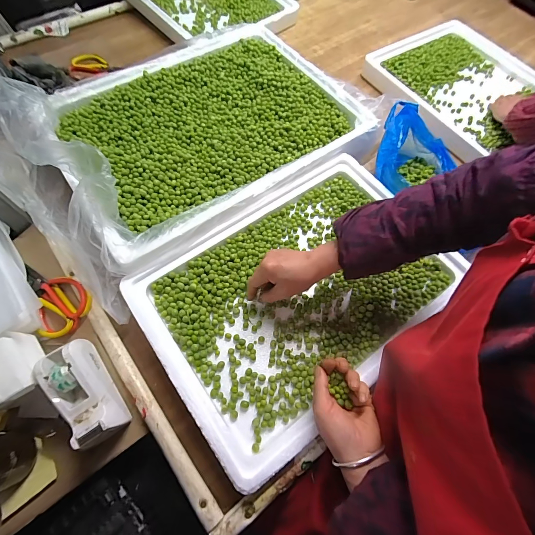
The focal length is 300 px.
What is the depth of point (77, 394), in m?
0.370
